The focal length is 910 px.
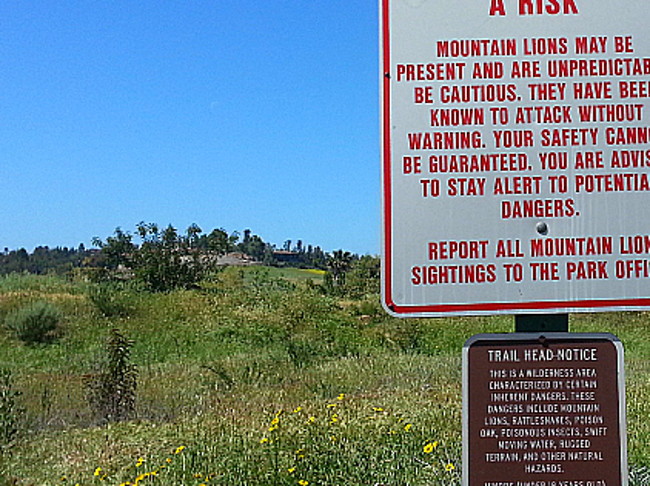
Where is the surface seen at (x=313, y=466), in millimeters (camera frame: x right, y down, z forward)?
(-69, 1433, 5868)

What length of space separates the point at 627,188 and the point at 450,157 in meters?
0.41

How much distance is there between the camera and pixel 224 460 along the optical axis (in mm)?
6425

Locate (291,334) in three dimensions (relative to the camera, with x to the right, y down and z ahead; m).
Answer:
(-0.70, 1.99, 19.89)

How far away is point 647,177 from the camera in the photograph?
2035 millimetres

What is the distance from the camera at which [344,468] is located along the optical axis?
573cm

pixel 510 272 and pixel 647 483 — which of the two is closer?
pixel 510 272

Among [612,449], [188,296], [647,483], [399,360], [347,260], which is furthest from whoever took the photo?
[347,260]

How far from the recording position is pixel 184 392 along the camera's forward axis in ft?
39.2

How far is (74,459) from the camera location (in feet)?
24.8

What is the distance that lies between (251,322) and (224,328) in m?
0.98

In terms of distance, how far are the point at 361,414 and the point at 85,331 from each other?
1511cm

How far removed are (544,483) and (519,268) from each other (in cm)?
49

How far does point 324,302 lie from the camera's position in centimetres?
2461

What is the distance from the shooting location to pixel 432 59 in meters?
2.10

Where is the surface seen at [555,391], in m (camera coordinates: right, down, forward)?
(0.52, 0.34, 2.03)

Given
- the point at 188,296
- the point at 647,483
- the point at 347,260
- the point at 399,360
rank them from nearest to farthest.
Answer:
the point at 647,483, the point at 399,360, the point at 188,296, the point at 347,260

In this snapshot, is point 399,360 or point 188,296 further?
point 188,296

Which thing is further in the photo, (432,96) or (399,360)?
(399,360)

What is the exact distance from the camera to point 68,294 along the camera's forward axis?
86.9 ft

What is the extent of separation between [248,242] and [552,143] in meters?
74.2

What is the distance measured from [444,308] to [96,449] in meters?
6.37

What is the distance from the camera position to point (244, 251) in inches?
2848
